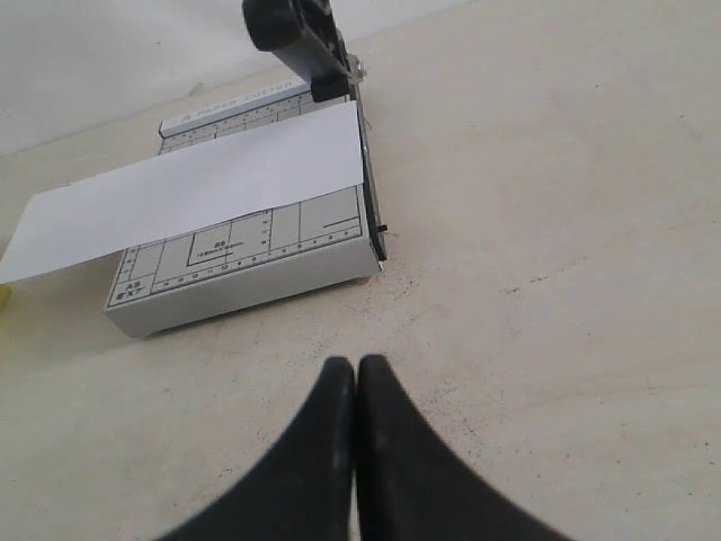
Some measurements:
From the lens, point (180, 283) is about 14 in away.
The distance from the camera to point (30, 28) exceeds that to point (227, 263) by 9 in.
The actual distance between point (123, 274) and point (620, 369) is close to 12 in.
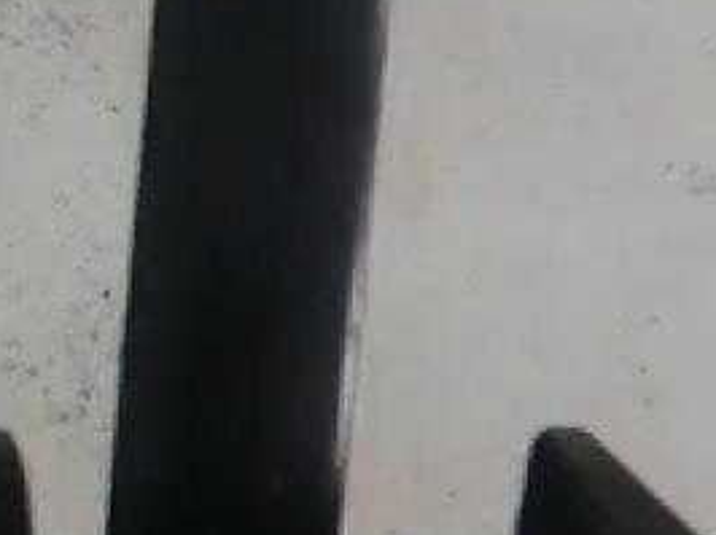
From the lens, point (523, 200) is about 7 in away.
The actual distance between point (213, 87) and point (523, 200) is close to 3 in.
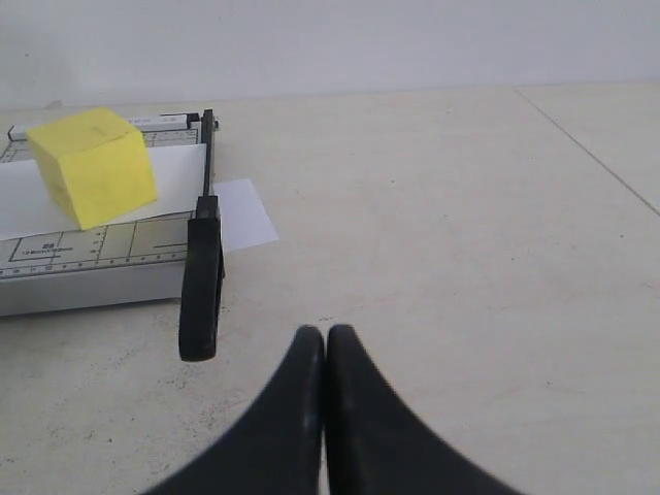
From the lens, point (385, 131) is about 23 in away.
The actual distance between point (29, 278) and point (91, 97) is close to 15 in.
